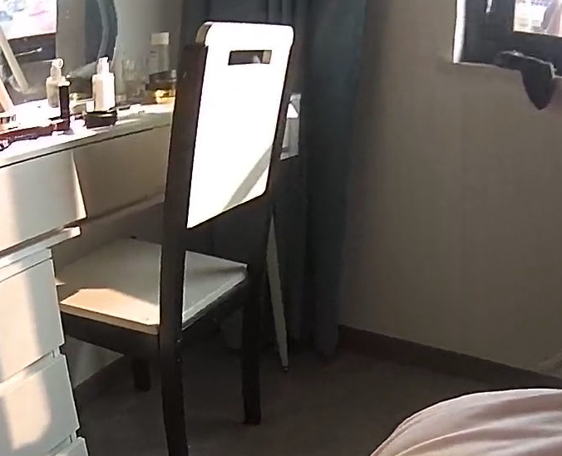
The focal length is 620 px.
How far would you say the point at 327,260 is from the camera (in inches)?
69.13

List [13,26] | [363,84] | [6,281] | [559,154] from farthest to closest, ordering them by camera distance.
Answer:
[363,84] → [559,154] → [13,26] → [6,281]

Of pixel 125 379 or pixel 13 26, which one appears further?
pixel 125 379

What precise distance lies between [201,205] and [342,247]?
730mm

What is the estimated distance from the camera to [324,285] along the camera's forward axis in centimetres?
177.7

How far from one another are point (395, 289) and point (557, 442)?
1360 millimetres

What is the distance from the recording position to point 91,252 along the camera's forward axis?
1434mm

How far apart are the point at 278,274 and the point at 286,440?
0.450 metres

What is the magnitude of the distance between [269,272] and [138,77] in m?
0.620

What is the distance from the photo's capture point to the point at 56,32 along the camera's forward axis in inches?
52.62

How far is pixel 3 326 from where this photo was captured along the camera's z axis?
0.847 m

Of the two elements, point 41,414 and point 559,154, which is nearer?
point 41,414

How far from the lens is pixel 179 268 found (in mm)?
1082

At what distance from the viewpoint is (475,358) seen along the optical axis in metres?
1.669

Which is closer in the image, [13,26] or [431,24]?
[13,26]

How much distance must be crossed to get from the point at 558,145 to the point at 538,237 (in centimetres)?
24.5

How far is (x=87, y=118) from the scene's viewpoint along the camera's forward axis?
1070 mm

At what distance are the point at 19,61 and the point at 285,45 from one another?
54.9 cm

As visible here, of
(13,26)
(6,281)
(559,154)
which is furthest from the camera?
(559,154)

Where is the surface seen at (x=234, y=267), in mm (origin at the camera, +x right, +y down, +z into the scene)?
(-105, 86, 1399)

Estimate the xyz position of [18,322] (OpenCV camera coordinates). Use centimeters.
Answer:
(-39.7, 12.7, 87.3)

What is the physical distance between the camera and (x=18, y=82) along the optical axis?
3.871 feet

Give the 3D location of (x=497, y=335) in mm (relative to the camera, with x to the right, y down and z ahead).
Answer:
(593, 284, 1618)
